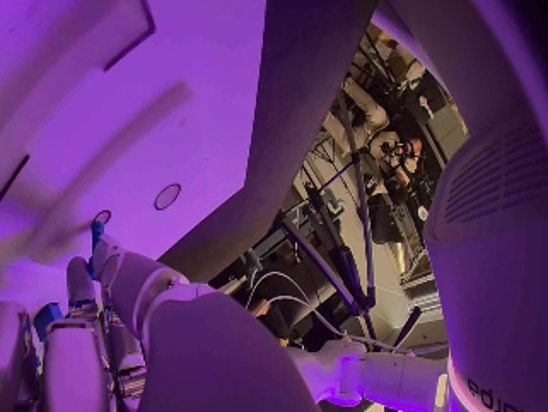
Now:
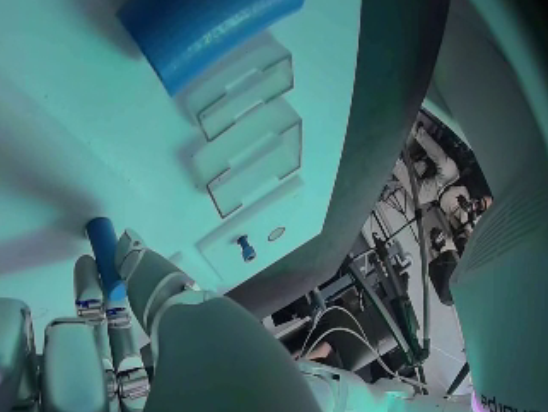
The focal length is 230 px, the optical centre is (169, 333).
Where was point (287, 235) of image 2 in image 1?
[191, 195]
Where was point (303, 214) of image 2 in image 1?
[210, 160]
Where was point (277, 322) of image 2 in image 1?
[212, 287]
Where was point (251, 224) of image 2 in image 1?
[110, 191]
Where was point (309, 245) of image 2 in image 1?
[233, 201]
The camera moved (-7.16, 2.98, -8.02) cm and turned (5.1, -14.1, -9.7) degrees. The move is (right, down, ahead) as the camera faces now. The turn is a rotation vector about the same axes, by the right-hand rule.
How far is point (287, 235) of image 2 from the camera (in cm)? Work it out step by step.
Same point in image 1: (191, 195)
Lens distortion: too large to triangulate
Estimated depth ~ 25.6 cm
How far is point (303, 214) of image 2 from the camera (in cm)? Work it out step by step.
Same point in image 1: (210, 160)
Lens distortion: too large to triangulate
Estimated depth ~ 22.7 cm
